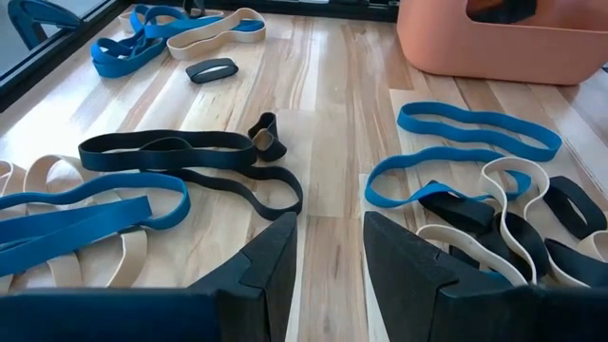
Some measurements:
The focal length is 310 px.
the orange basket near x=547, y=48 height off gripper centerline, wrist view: up: 71 millimeters
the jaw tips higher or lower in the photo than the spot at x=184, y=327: higher
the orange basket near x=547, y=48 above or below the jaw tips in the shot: above
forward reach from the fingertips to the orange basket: 282 millimeters
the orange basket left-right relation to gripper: right
